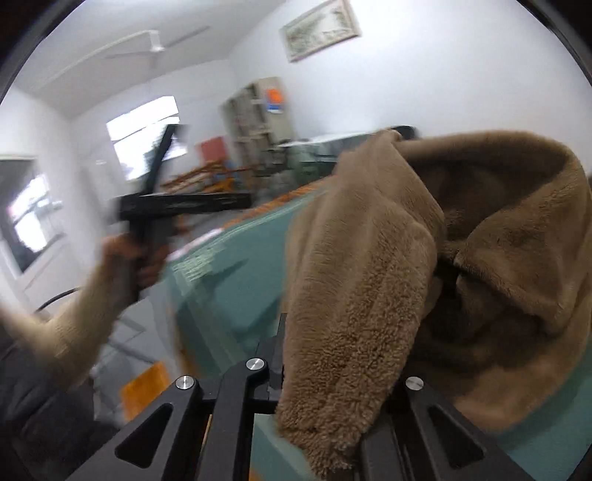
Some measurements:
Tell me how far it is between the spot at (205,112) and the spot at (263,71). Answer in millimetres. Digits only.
1430
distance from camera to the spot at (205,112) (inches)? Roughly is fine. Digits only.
136
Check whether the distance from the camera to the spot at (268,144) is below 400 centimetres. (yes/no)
Yes
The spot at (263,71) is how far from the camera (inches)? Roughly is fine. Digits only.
109
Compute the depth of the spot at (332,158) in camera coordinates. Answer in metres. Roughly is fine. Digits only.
2.61
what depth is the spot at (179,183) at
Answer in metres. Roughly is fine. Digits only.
3.18
